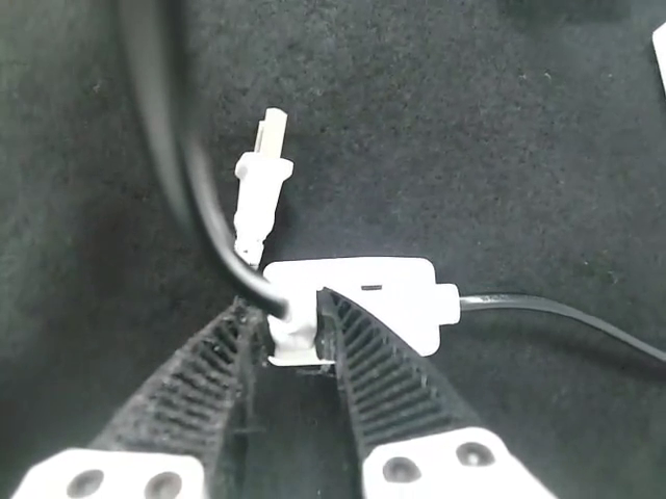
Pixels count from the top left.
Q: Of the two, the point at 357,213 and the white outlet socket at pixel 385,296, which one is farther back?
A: I think the point at 357,213.
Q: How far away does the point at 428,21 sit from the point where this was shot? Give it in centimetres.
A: I'd estimate 16.3 centimetres.
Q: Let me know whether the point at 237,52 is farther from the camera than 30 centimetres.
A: no
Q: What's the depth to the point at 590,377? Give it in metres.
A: About 0.153 metres from the camera.
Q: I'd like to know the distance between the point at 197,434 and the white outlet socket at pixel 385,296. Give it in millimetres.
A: About 67 millimetres apart.
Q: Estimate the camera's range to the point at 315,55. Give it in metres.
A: About 0.159 metres.
